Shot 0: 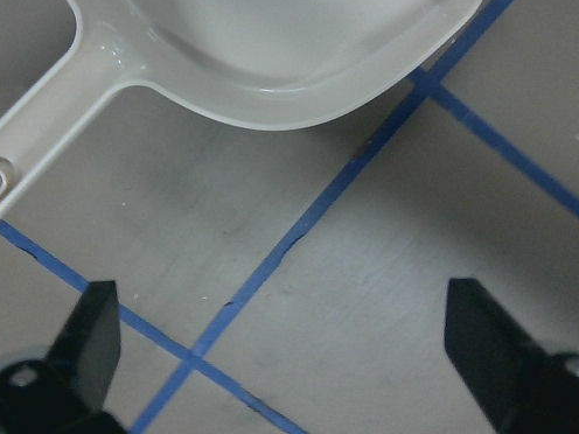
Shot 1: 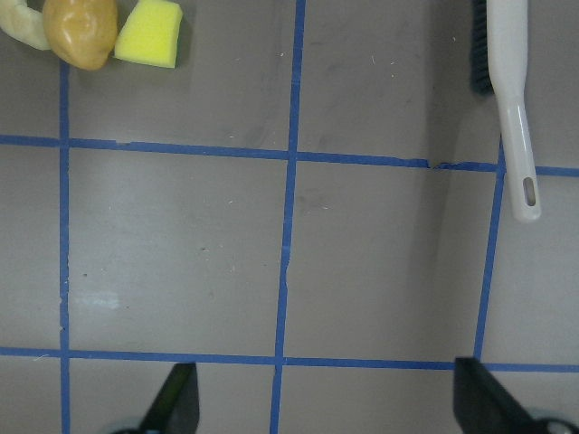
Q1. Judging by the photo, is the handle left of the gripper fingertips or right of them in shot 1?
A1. right

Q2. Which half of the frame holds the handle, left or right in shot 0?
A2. left

